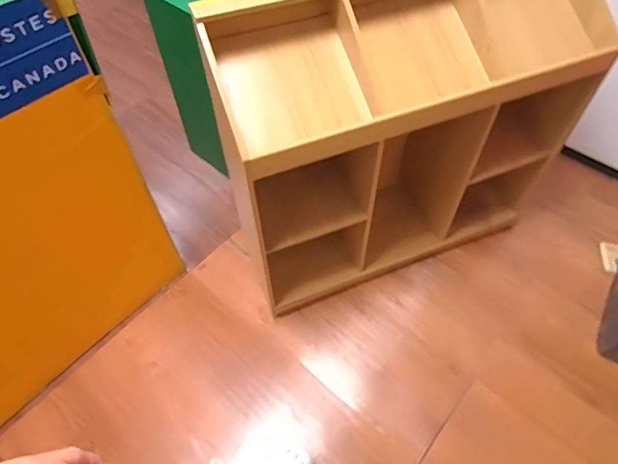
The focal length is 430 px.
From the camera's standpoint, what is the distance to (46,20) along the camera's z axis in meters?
0.72

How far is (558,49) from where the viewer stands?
97.7 cm

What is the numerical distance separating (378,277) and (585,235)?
745mm

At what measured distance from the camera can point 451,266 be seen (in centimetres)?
155.1

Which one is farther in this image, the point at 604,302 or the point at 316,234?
the point at 604,302

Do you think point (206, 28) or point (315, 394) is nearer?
point (206, 28)

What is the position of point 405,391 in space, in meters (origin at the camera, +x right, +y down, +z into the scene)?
(0.283, 0.464, 1.316)

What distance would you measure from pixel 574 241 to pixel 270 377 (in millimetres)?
1119

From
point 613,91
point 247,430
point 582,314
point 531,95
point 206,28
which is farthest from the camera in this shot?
point 613,91

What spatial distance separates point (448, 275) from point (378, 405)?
50.8cm

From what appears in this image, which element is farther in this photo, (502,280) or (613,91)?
(613,91)

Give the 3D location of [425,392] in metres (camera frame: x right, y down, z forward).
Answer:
(0.338, 0.465, 1.306)

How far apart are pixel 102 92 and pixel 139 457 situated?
0.97 m

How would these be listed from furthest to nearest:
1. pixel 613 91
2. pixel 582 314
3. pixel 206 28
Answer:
pixel 613 91, pixel 582 314, pixel 206 28

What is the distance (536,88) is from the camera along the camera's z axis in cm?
101.9

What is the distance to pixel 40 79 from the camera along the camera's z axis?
785mm

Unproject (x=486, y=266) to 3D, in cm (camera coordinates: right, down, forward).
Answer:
(61.7, 11.4, 152.6)

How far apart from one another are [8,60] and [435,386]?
131.1 centimetres

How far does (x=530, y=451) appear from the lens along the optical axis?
119.3cm

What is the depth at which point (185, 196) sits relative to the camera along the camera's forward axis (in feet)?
5.77

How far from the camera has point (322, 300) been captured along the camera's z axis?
4.805 ft

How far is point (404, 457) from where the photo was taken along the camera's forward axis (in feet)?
3.98

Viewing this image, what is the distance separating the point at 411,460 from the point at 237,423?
48.1 cm
